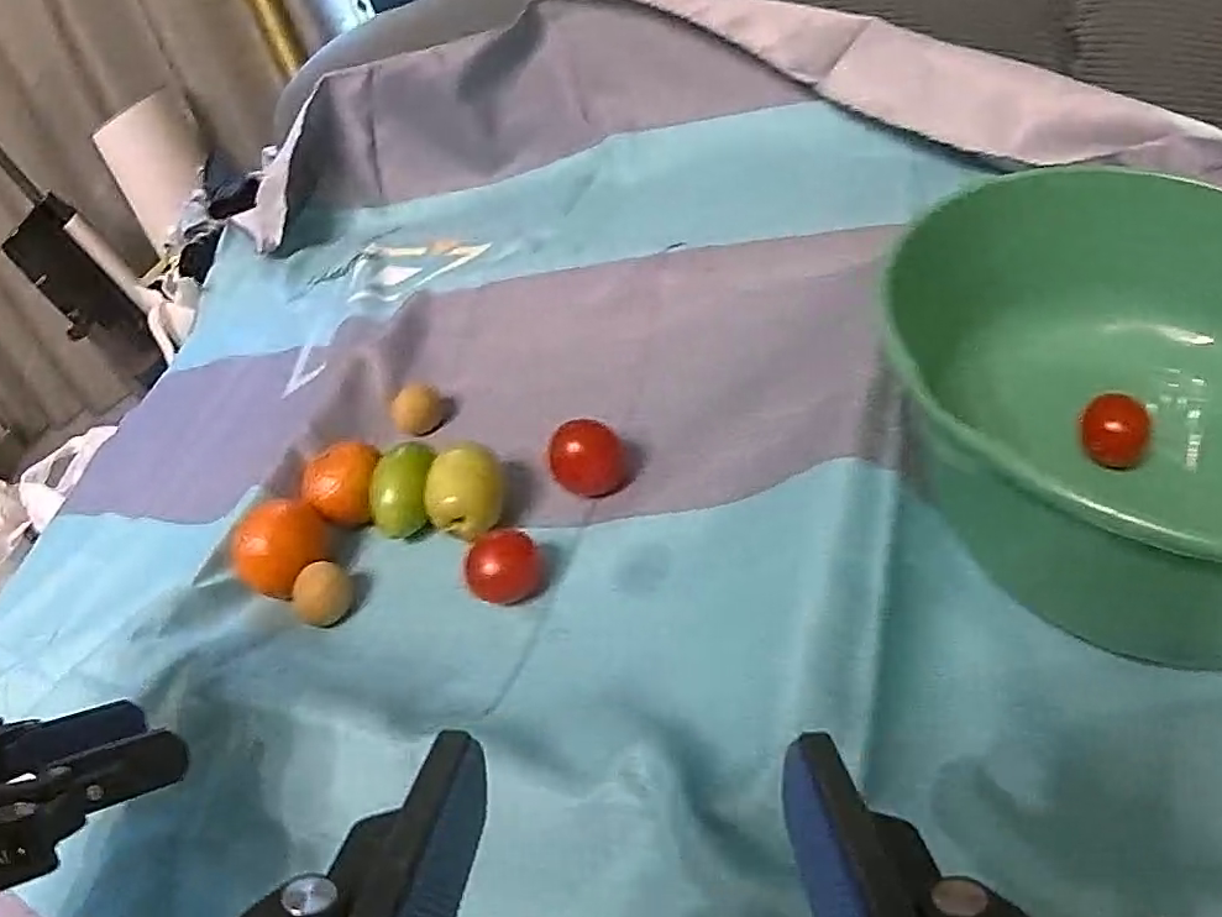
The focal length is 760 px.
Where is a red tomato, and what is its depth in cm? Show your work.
Location: (587, 459)
Opposite edges: (587, 419), (587, 497)
Apparent span = 497 - 419 = 78 px
Physical span: about 3.1 cm
Depth = focal length * physical span / apparent span = 760 * 3.1 / 78 = 30.2 cm
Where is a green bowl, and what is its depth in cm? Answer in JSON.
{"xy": [1040, 308], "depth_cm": 27.3}
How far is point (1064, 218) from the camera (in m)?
0.249
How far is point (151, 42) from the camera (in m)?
0.912
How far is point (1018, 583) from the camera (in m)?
0.204
